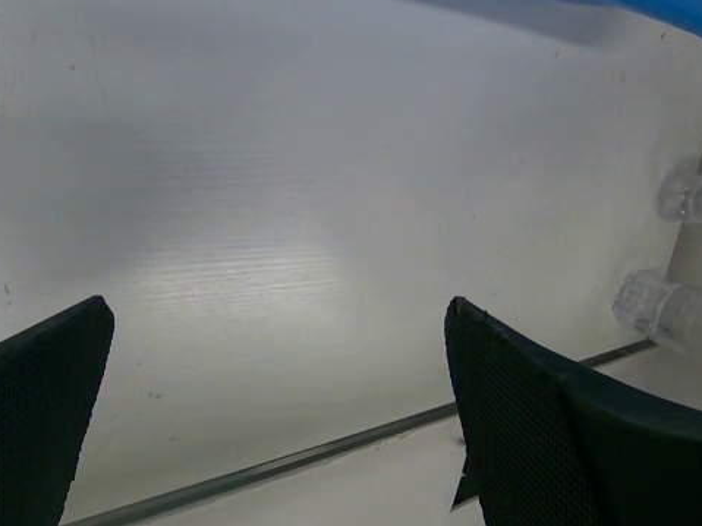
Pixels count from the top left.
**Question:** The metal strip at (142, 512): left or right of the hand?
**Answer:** Left

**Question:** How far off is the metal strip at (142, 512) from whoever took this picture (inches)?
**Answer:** 15.8 inches

